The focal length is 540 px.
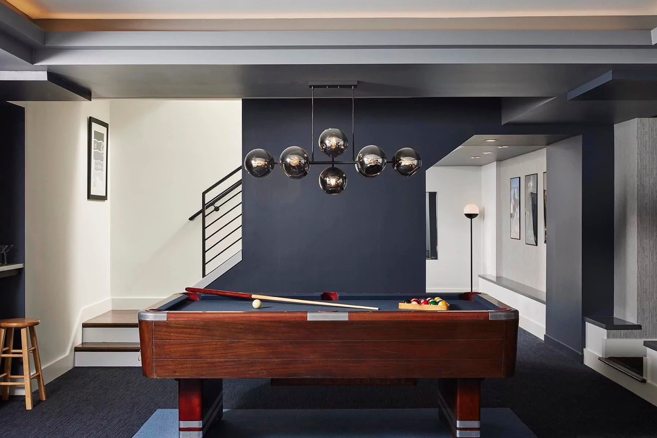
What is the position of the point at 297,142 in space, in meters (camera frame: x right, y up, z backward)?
(-0.30, 0.74, -5.20)

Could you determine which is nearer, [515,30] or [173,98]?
[515,30]

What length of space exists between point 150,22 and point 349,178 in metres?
2.36

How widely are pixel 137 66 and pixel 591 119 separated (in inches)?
157

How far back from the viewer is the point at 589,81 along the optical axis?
147 inches

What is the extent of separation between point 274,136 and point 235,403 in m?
2.46

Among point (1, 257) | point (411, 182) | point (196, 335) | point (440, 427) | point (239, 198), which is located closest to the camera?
point (196, 335)

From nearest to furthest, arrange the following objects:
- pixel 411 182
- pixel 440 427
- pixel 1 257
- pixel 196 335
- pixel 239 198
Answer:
pixel 196 335
pixel 440 427
pixel 1 257
pixel 411 182
pixel 239 198

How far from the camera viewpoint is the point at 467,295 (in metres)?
3.96

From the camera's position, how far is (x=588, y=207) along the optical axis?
5.34m

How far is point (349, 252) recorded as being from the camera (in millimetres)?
5209

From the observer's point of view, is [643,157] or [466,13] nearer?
[466,13]

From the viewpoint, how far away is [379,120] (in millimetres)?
5185

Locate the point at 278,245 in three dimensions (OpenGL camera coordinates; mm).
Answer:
(-484, -260, -5177)

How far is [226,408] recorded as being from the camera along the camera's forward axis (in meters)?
4.16

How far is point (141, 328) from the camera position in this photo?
306cm

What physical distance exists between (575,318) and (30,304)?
514cm

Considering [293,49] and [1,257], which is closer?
[293,49]

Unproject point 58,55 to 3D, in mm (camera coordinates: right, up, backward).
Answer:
(-1691, 1021, -3377)

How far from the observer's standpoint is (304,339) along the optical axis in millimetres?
3082

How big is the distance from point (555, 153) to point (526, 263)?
7.17ft

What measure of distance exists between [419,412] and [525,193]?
455 cm

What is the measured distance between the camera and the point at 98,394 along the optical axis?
4409 mm
